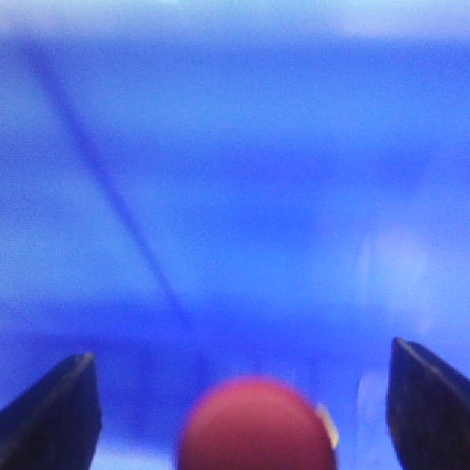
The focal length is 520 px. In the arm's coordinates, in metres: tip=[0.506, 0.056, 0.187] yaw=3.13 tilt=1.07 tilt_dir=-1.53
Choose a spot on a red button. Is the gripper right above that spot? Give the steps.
Red button: at (257, 446)
Going straight down, the gripper lands at: (250, 416)
Error right in the image ~ 0.001 m
Error up in the image ~ -0.006 m
Image right, in the arm's axes = (cos(yaw), sin(yaw)) = (cos(3.13), sin(3.13)) = (-1.000, 0.012)
Image up, in the arm's axes = (-sin(yaw), cos(yaw)) = (-0.012, -1.000)
Move = error right * image right + error up * image up = 0.001 * (-1.000, 0.012) + (-0.006) * (-0.012, -1.000) = (-0.001, 0.006) m
Target = tip + move = (0.506, 0.056) + (-0.001, 0.006) = (0.505, 0.062) m
Length of the move = sqrt((-0.001)**2 + 0.006**2) = 0.006 m
Lined up (within 0.02 m)? 0.006 < 0.02, so yes
